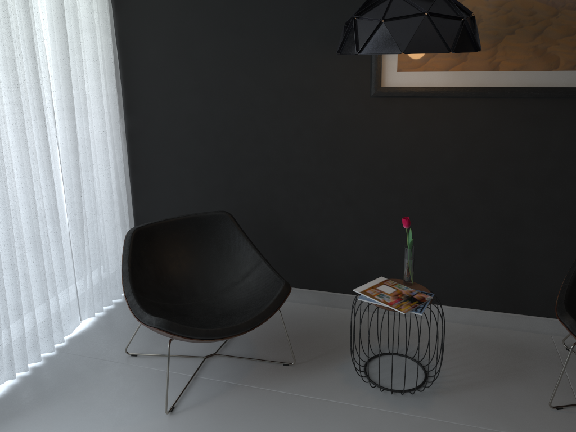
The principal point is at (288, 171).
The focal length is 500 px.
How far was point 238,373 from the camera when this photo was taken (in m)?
2.53

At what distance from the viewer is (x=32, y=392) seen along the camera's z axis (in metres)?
2.41

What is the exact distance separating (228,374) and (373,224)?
117 cm

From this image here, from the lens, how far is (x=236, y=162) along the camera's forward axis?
3116 millimetres

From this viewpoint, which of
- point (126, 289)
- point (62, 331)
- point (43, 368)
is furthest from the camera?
point (62, 331)

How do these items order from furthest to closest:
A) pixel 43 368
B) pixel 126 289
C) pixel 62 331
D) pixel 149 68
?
pixel 149 68 → pixel 62 331 → pixel 43 368 → pixel 126 289

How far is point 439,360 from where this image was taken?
8.51 feet

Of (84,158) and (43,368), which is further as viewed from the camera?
(84,158)

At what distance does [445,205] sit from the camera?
9.22ft

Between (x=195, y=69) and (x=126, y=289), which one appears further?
(x=195, y=69)

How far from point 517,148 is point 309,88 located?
1175 mm

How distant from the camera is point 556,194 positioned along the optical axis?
2.63 meters

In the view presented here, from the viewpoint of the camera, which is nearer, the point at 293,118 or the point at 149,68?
the point at 293,118

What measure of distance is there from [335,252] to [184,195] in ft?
3.47

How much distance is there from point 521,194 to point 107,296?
256 cm

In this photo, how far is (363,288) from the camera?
2429 millimetres

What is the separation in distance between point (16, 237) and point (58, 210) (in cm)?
31

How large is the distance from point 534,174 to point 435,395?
1.24 meters

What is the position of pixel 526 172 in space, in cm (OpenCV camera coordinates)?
(127, 1, 265)

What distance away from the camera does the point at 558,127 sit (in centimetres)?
255

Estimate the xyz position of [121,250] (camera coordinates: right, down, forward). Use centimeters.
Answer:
(-110, 52, 330)

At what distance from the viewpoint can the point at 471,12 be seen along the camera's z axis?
2008 millimetres

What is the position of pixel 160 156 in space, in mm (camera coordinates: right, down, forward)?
(-840, -99, 3263)
